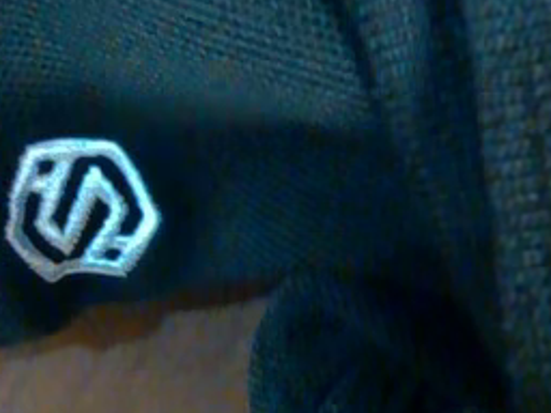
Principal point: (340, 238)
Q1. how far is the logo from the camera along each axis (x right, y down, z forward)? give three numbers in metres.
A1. (-0.029, -0.003, 0.078)

